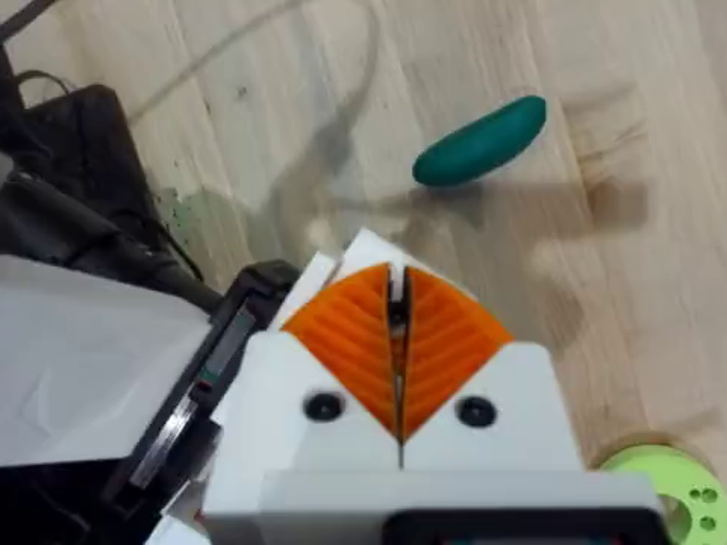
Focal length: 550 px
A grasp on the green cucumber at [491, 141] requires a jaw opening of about 0.031 m.
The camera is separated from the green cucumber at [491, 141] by 0.333 m.
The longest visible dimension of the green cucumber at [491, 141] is 0.089 m.
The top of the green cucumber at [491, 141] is 0.030 m above the table.
